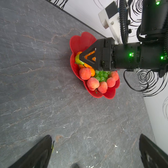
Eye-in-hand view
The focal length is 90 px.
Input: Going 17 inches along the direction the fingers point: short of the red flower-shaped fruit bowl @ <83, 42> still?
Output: Nope.
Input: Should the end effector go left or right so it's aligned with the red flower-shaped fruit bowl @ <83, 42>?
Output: Left!
